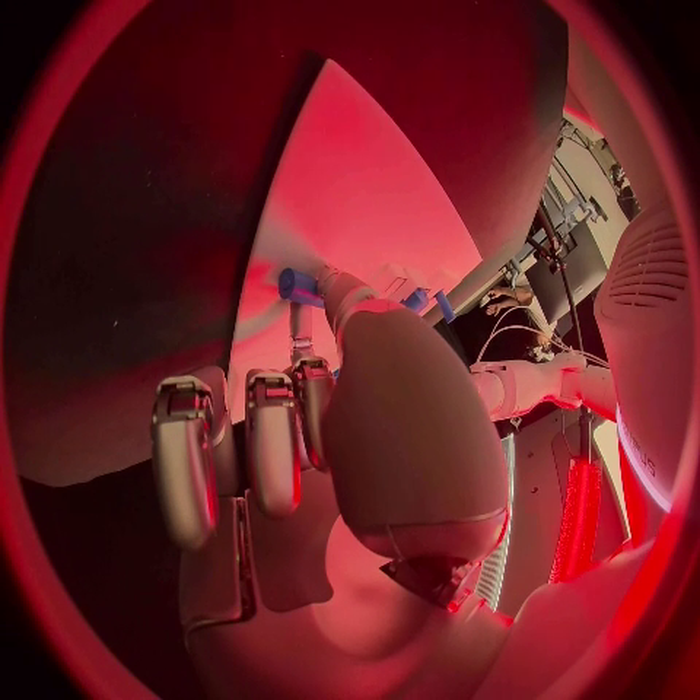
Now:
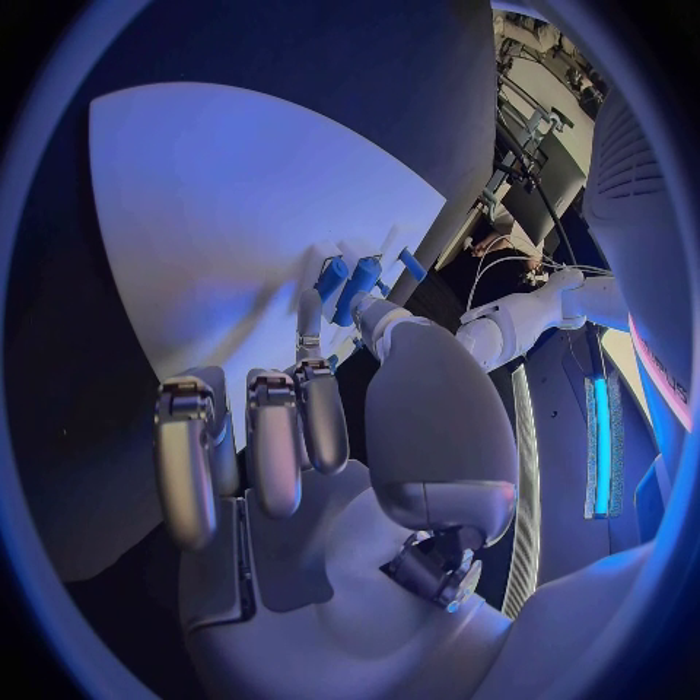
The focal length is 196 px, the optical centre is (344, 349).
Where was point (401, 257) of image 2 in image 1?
[437, 295]
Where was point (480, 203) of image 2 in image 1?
[505, 268]
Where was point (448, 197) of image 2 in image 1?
[483, 257]
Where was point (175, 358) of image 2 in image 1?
[264, 304]
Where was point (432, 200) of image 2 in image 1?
[473, 257]
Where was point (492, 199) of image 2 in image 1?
[517, 267]
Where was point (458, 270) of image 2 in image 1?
[471, 323]
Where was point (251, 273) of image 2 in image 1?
[348, 264]
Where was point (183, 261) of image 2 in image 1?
[318, 230]
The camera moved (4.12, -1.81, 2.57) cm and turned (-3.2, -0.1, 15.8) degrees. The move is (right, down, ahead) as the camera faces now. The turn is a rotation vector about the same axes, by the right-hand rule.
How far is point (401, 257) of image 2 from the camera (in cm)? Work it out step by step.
Match in image 1: (437, 295)
Lens distortion: too large to triangulate
Depth ≈ 24.7 cm
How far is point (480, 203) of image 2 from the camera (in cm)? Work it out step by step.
Match in image 1: (505, 268)
Lens distortion: too large to triangulate
Depth ≈ 106.8 cm
